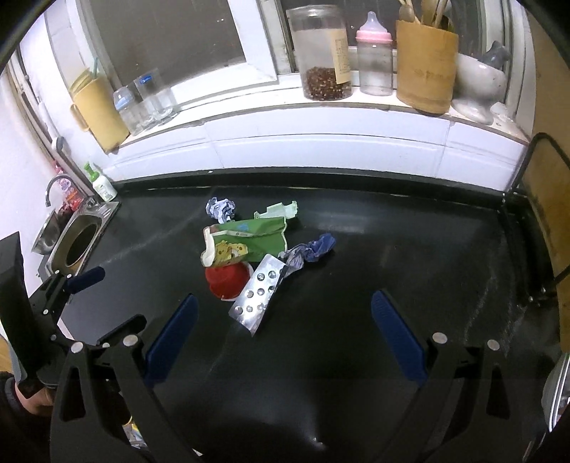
**Check whether the distance from the camera to the baby bottle is below 140 mm. Not visible? Then just say 'missing'.**
no

**So how far is the point at (418, 153) from the torn green carton near (249, 238)? Answer in mm. Not visible? Then just say 'missing'.**
318

**At which pixel can you see a soap bottle, and how far away, in mm? Not visible? Then just say 'missing'.**
(101, 183), 568 mm

**Find the distance between the point at (180, 90) and the point at (293, 367). Answer in mm.**
597

**Checking: how far is the point at (393, 390) from the crumpled blue-white paper near (221, 208)? Answer in mm. Not visible? Then just say 'missing'.**
410

